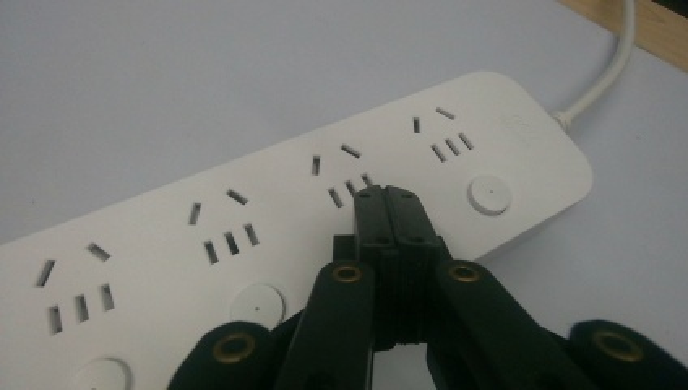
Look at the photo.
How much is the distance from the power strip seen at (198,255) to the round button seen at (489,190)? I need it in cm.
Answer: ~9.7 cm
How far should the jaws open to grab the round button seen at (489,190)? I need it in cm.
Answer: ~1.5 cm
